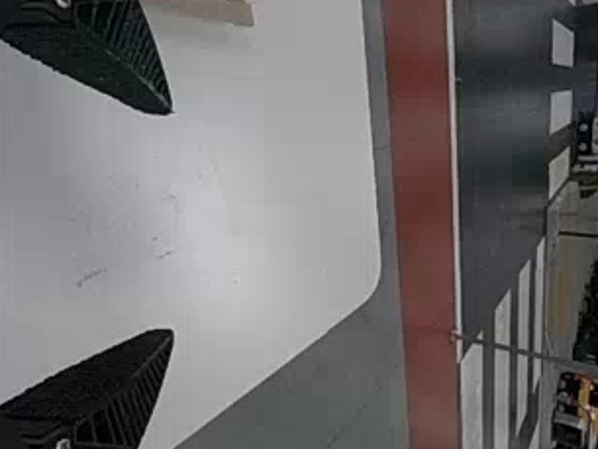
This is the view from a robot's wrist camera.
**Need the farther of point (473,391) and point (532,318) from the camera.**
point (532,318)

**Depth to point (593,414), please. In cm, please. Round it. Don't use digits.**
six hundred nineteen centimetres

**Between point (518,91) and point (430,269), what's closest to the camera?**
point (430,269)

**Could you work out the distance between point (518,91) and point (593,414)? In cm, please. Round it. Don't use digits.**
five hundred thirty-eight centimetres

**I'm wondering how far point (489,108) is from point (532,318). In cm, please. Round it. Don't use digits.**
three hundred sixteen centimetres

